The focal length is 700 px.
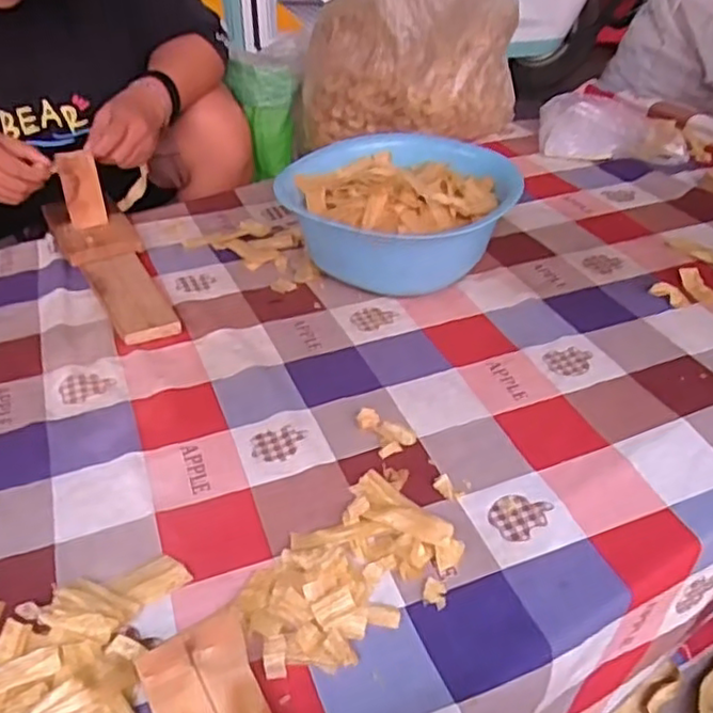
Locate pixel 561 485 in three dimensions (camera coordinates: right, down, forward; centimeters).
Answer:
(16.9, 10.6, 57.5)

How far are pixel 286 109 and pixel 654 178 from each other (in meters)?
0.60

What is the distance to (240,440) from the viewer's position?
625 millimetres

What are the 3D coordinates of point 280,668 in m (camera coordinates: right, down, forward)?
(-0.050, 0.203, 0.455)

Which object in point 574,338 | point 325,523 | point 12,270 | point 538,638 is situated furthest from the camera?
point 12,270

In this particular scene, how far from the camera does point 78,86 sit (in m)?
1.01

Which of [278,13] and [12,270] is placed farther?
[278,13]

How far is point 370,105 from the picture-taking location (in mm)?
1065

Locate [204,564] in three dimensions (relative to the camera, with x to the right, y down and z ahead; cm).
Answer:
(-11.3, 15.4, 52.1)

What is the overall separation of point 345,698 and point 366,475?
18.2 cm

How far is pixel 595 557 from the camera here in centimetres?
52.4

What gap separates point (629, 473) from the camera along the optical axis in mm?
589

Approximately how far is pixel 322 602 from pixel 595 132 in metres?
0.88

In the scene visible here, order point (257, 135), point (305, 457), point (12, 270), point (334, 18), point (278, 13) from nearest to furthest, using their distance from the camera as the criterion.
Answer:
point (305, 457) < point (12, 270) < point (334, 18) < point (257, 135) < point (278, 13)

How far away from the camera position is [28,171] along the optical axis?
82.4 centimetres

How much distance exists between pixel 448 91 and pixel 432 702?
87.4 centimetres

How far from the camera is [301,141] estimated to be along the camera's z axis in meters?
1.21

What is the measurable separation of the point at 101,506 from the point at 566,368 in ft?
1.47

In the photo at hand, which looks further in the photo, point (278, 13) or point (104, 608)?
point (278, 13)

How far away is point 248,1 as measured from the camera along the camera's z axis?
5.636ft

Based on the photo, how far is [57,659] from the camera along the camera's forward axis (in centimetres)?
45.0

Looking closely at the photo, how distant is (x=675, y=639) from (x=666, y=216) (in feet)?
1.85

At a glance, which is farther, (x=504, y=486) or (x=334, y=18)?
(x=334, y=18)
